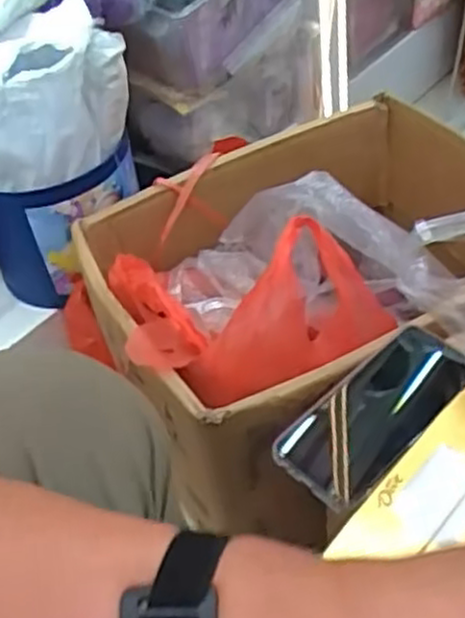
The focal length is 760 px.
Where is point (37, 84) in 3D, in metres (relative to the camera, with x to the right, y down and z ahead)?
(-0.191, -0.221, 0.739)

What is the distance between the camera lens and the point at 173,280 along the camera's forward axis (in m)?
0.834

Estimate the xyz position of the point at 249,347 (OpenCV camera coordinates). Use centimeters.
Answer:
(1.5, 3.4, 68.2)

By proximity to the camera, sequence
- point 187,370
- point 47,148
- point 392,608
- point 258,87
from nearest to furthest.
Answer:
point 392,608 < point 187,370 < point 47,148 < point 258,87

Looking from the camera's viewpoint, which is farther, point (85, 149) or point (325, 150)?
point (325, 150)

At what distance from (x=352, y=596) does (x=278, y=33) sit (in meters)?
0.871

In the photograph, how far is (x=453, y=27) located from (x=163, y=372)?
104.1 centimetres

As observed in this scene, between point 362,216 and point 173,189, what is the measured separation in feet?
0.820

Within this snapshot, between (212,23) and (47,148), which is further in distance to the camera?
(212,23)

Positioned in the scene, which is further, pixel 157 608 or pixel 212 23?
pixel 212 23

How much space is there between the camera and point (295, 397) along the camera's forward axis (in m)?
0.642

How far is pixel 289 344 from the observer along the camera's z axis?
2.295 feet

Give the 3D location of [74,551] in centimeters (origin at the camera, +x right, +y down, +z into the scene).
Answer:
(-6.0, 9.2, 30.0)

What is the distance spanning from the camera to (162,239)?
893mm

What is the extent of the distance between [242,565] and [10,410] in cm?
15.1

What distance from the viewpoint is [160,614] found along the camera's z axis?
0.951 feet

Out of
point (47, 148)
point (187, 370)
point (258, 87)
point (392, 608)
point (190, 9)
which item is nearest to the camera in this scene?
point (392, 608)

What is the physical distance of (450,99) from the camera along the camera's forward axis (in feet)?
4.655

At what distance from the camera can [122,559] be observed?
301mm

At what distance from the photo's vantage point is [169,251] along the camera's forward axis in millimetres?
906

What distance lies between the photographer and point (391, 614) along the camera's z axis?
277mm

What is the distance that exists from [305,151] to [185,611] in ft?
2.316

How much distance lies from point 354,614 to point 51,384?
0.193 m
